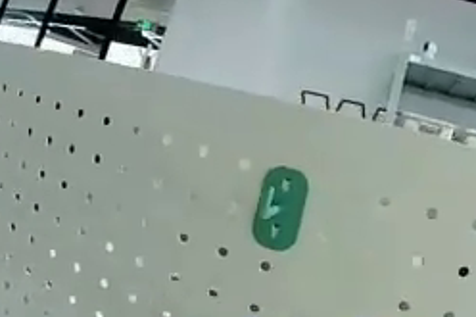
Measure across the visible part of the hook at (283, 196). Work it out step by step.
Physical span ≈ 4.5 cm
Opposite edges: (271, 248), (290, 167)
Apparent span = √((290 − 271)² + (248 − 167)²) = 83 px
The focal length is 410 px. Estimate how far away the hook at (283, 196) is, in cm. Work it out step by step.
Depth = focal length × physical span / apparent span = 410 × 4.5 / 83 = 22.2 cm
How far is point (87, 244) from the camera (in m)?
0.24
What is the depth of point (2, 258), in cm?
25.8
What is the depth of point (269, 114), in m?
0.22
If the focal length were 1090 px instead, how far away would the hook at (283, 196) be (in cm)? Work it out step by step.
Depth = focal length × physical span / apparent span = 1090 × 4.5 / 83 = 59.1 cm
